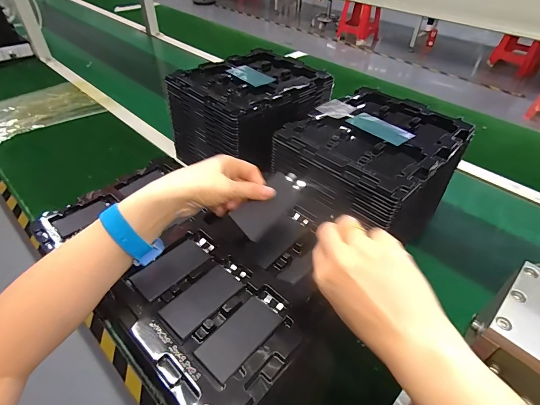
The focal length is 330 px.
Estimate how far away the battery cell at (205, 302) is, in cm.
35.2
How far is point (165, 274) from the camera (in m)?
0.38
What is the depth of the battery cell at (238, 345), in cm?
32.8
